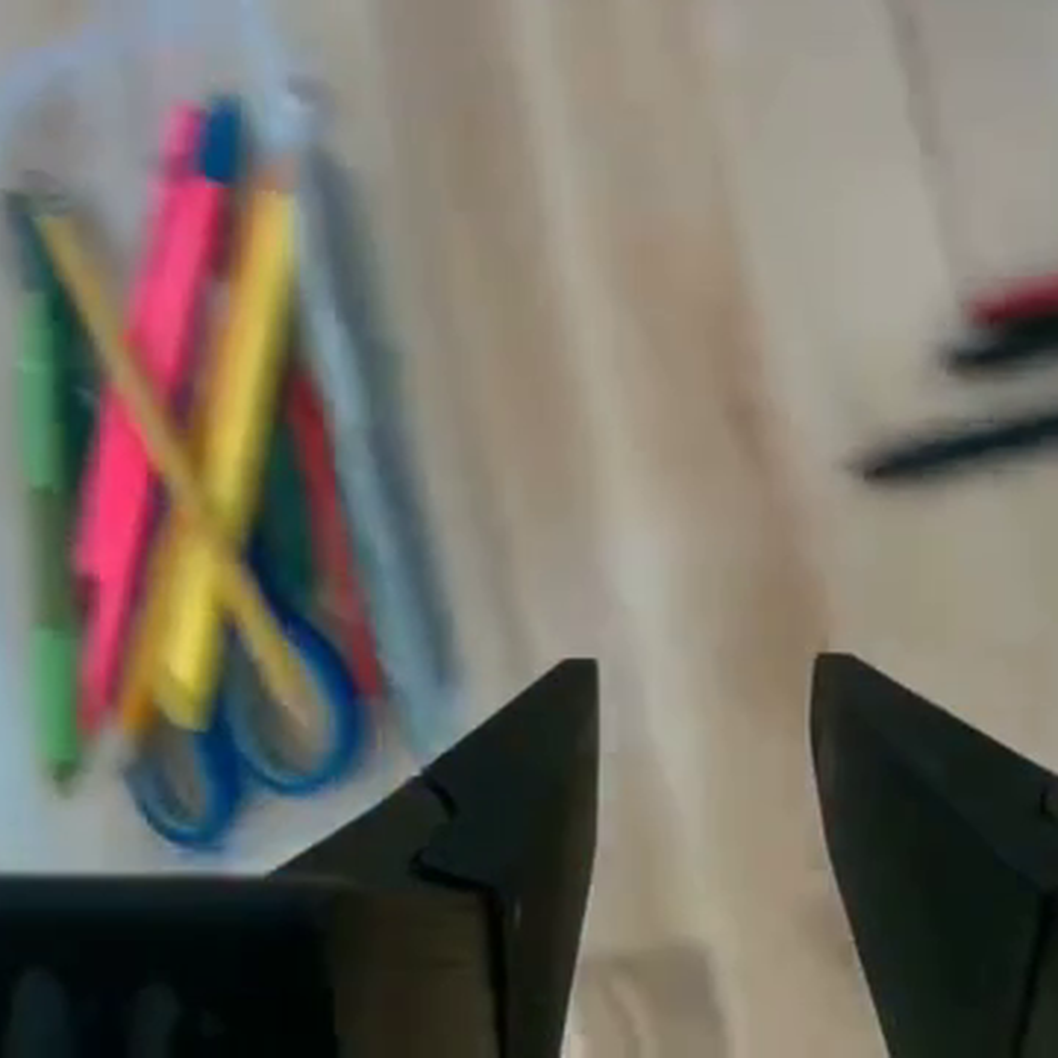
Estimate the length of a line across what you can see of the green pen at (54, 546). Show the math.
True size ≈ 15.6 cm
Opposite edges: (37, 234), (67, 783)
Size in the image = √((67 - 37)² + (783 - 234)²) = 550 px
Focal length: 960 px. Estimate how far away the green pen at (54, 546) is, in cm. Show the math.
Distance = focal length × true size / size in the image = 960 × 15.6 / 550 = 27.2 cm
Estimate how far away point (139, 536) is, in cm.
25.2
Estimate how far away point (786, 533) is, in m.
0.22
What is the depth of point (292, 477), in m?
0.25
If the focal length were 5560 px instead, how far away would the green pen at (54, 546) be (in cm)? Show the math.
Distance = focal length × true size / size in the image = 5560 × 15.6 / 550 = 157.7 cm
